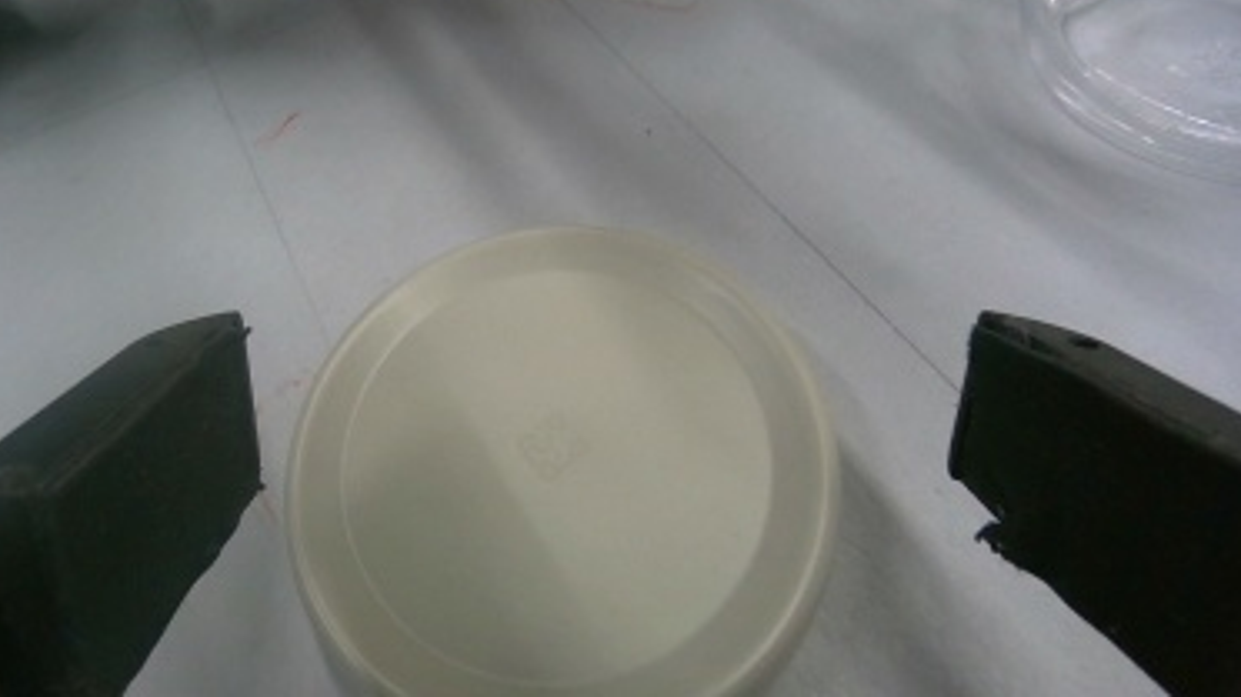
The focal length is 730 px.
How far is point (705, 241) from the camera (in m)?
0.147
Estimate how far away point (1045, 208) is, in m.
0.141
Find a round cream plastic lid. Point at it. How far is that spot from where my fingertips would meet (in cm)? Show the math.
Where the fingertips would meet: pixel (593, 338), depth ≈ 11.2 cm
Round cream plastic lid: pixel (565, 471), depth ≈ 10.5 cm
Ahead = object depth - fingertip depth = 10.5 - 11.2 = -0.7 cm
Right of the fingertips ≈ -0.5 cm
Down from the fingertips ≈ 1.9 cm
Straight-line distance = √(ahead² + right² + down²) = √((-0.7)² + (-0.5)² + 1.9²) = 2.1 cm
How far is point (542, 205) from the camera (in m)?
0.157
